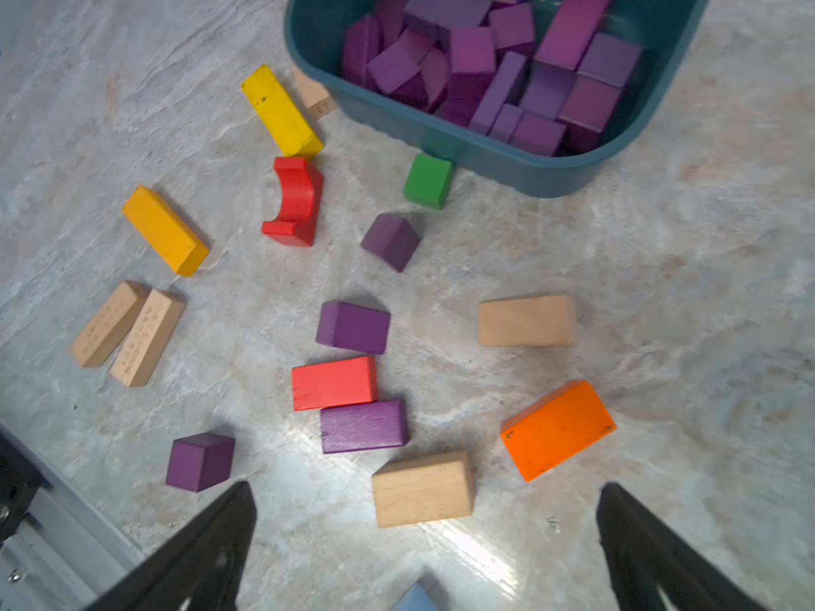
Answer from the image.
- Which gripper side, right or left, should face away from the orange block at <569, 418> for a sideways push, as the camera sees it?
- Left.
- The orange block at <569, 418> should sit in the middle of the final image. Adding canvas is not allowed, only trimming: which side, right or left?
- Left.
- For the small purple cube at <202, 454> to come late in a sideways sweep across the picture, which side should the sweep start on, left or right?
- Right.
